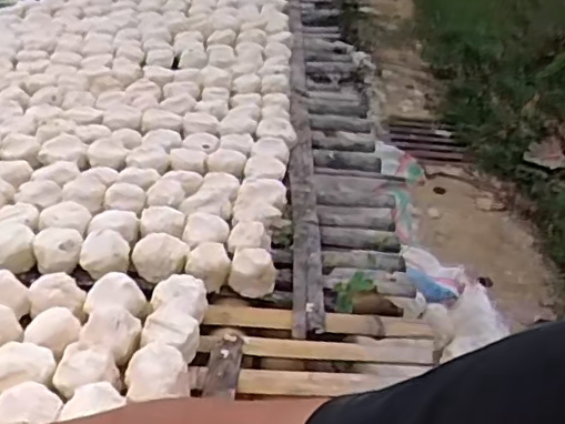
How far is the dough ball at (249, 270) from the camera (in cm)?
99.0
